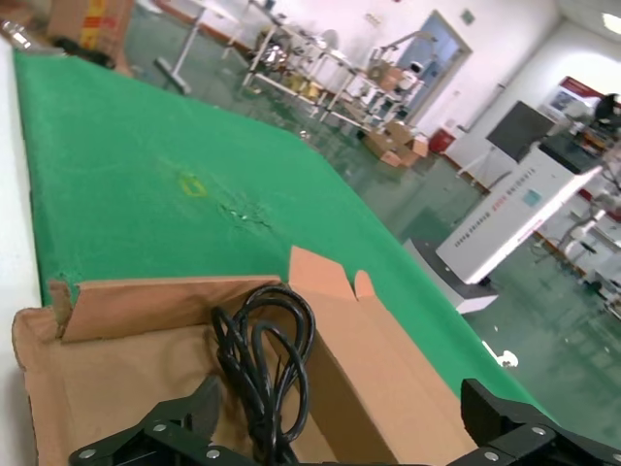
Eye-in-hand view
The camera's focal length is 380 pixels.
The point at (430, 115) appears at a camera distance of 6.4 m.
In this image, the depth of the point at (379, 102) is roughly 5.1 m.
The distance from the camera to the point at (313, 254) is 0.4 m.
